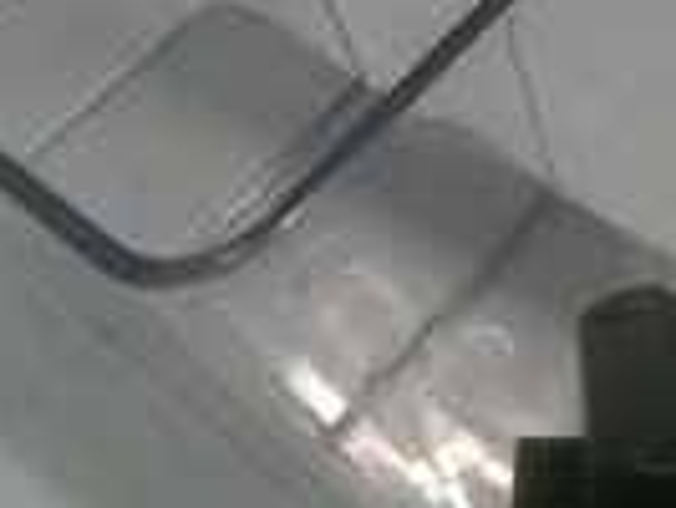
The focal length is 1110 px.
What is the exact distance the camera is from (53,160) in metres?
0.209

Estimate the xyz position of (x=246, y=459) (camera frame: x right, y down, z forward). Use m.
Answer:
(-0.012, 0.029, 0.160)

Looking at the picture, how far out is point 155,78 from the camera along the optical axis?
0.213 meters

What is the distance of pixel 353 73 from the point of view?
0.663ft

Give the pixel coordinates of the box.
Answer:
(266, 190)

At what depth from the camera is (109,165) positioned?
0.204m

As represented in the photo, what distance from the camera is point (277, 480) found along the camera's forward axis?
156mm

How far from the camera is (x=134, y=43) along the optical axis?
22.0 centimetres

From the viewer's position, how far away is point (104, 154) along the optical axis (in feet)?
0.675

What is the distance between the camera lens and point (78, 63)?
22.1 cm
